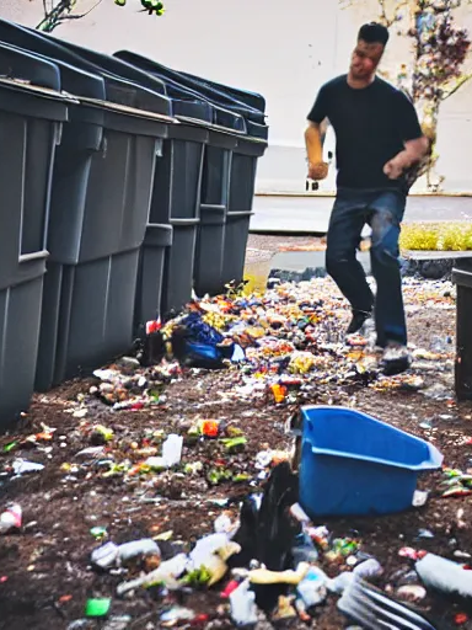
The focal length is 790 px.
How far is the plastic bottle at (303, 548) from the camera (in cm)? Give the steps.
Opposite edges: (304, 531), (304, 561)
Actual size ≈ 7.8 cm
Size in pixels = 561 - 531 = 30 px
Depth = focal length * actual size / size in pixels = 790 * 7.8 / 30 = 205.4 cm
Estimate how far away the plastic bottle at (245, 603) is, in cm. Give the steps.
Opposite edges: (243, 580), (248, 625)
Actual size ≈ 10.3 cm
Size in pixels = sqrt((248 - 243)^2 + (625 - 580)^2) = 45 px
Depth = focal length * actual size / size in pixels = 790 * 10.3 / 45 = 180.8 cm
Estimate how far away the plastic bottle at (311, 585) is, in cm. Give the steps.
Opposite edges: (311, 566), (310, 607)
Actual size ≈ 9.7 cm
Size in pixels = sqrt((311 - 310)^2 + (607 - 566)^2) = 41 px
Depth = focal length * actual size / size in pixels = 790 * 9.7 / 41 = 186.9 cm
